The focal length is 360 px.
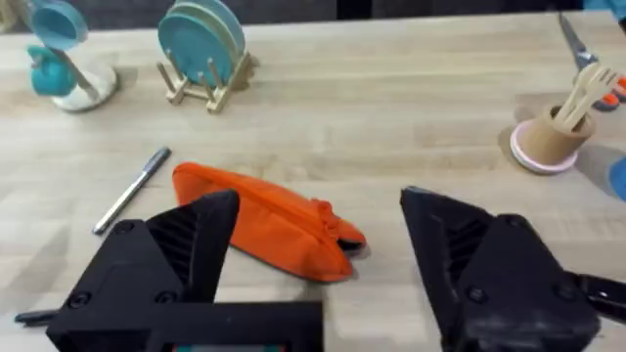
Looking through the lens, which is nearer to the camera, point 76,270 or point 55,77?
point 76,270

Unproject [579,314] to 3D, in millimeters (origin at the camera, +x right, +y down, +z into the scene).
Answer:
(72, 40, 99)

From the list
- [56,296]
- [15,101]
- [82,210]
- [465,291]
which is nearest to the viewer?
[465,291]

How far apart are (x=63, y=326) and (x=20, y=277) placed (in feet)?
1.45

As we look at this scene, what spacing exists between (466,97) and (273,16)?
5.432 feet

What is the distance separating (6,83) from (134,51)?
0.681 feet

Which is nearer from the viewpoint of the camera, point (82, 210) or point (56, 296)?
point (56, 296)

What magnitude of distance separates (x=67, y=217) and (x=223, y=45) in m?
0.30

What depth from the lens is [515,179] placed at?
46.4cm

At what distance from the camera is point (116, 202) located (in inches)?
18.10

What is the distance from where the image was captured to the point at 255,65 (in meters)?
0.58

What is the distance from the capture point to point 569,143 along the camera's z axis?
0.41 meters

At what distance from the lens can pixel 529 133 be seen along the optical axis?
0.45 m

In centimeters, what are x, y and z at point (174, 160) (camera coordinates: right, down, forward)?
(-19.8, -1.4, 49.8)

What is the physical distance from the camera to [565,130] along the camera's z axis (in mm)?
406

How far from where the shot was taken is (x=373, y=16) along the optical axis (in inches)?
75.49

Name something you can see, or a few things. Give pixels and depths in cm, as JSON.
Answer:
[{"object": "bag", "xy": [269, 227], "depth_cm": 36.8}]

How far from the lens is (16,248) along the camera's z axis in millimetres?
446
